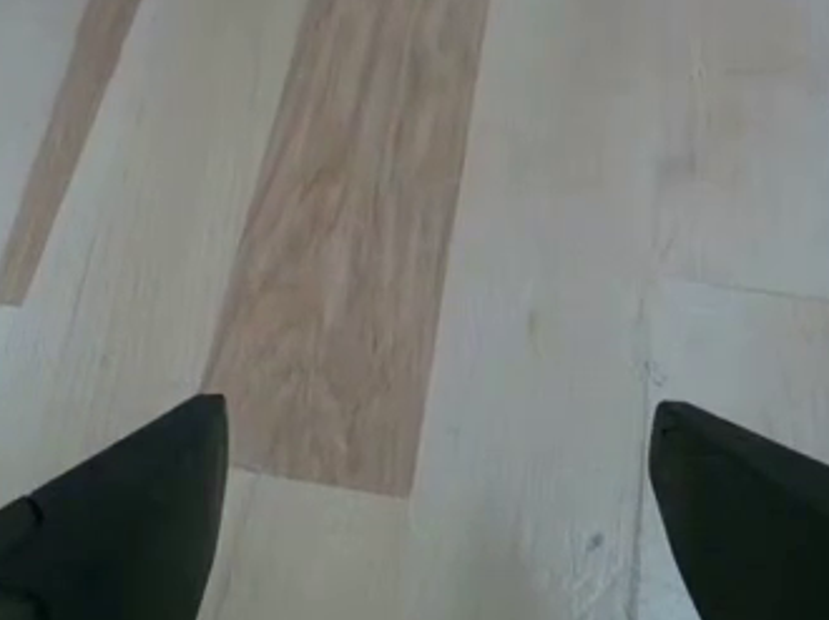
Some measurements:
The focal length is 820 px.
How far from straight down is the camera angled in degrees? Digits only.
24

